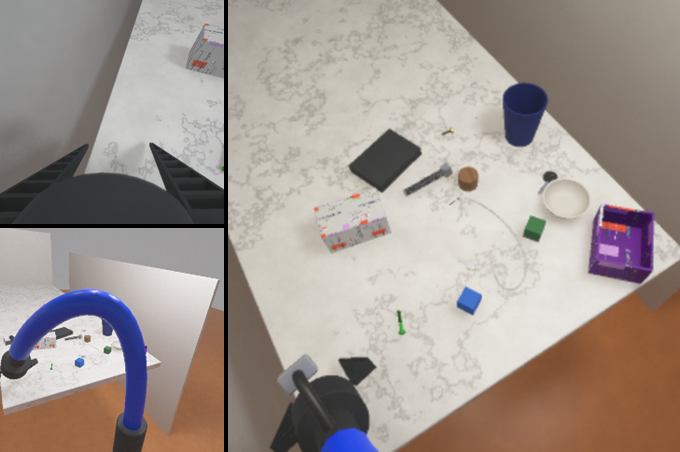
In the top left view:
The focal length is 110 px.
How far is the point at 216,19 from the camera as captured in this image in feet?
0.975

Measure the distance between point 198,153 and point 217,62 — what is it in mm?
175

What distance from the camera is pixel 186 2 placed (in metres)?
0.370

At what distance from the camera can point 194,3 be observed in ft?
1.190

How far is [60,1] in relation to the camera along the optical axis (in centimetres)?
20.8

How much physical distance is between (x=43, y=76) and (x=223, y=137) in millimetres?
312

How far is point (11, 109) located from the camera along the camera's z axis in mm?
169

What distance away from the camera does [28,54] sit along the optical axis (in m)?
0.176

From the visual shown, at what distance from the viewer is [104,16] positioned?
38.8 centimetres

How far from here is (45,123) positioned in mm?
229

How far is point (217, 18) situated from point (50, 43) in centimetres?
49.6

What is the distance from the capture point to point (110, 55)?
20.70 inches

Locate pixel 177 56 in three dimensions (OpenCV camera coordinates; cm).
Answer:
(16.1, -13.2, 23.4)

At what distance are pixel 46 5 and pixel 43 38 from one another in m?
0.052

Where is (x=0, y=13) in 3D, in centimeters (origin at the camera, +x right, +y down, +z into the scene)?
(-12.2, -11.2, 13.9)

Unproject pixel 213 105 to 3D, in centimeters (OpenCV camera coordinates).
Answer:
(18.4, -1.1, 16.6)
